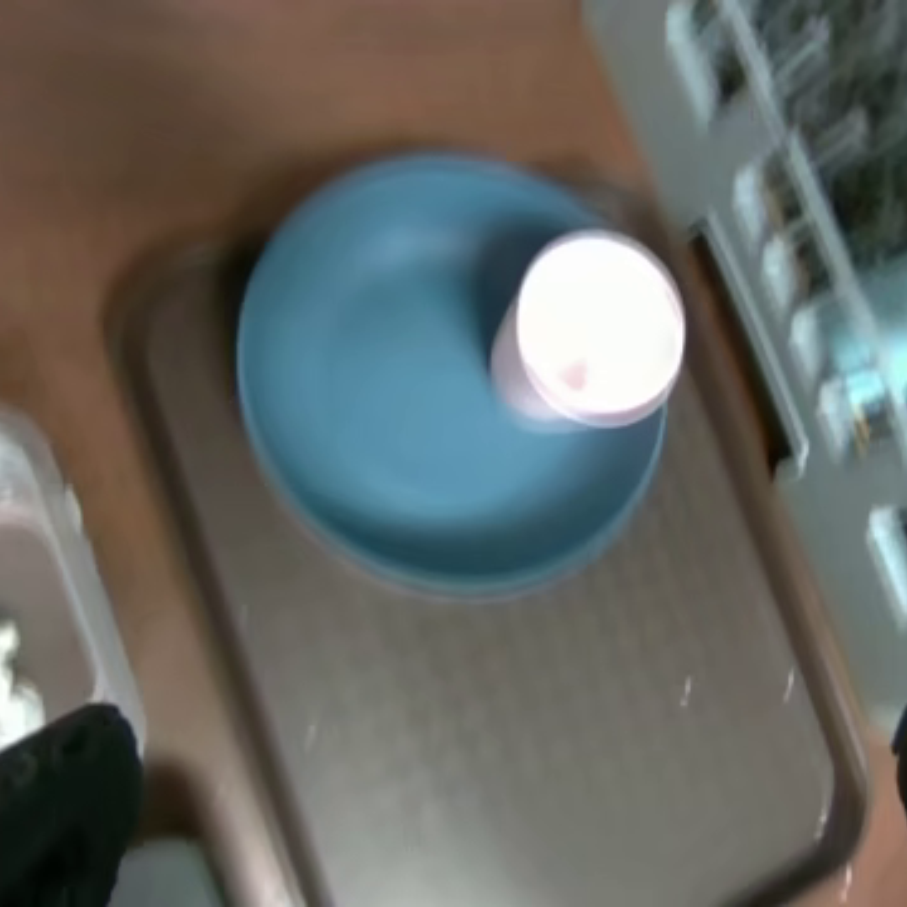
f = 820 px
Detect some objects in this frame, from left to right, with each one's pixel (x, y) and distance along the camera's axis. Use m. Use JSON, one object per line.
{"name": "blue plate", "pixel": [369, 321], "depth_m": 0.409}
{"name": "white cup", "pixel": [593, 333], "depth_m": 0.354}
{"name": "gray tray", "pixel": [656, 724], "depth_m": 0.426}

